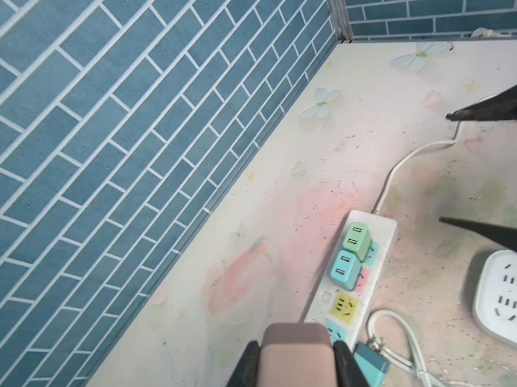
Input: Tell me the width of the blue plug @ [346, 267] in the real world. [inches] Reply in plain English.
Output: The physical width of the blue plug @ [346, 267] comes out to 1.5 inches.
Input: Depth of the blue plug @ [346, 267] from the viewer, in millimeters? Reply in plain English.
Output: Along the camera's viewing axis, the blue plug @ [346, 267] is 334 millimeters out.
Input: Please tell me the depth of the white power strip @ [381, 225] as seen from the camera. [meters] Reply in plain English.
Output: The white power strip @ [381, 225] has a depth from the camera of 0.387 meters.
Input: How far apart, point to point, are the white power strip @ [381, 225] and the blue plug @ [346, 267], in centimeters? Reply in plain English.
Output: Measured point to point, the white power strip @ [381, 225] and the blue plug @ [346, 267] are 9.8 centimeters apart.
